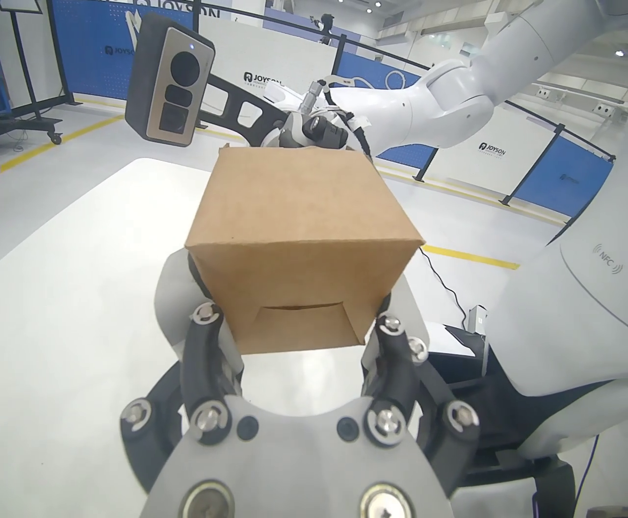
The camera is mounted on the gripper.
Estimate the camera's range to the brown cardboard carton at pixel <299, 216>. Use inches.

3.4 inches

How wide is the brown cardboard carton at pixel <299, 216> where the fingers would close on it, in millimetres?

79 millimetres

